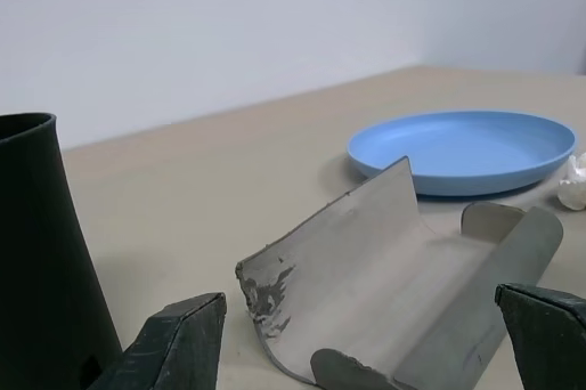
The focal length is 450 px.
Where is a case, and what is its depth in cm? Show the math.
Pixel: (408, 309)
Edges: (301, 222), (500, 343)
Size in pixels = sqrt((500 - 301)^2 + (343 - 222)^2) = 233 px
Real size ≈ 11.0 cm
Distance = focal length * real size / size in pixels = 450 * 11.0 / 233 = 21.2 cm
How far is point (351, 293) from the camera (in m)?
0.252
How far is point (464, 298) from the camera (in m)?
0.196
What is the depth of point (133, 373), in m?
0.065
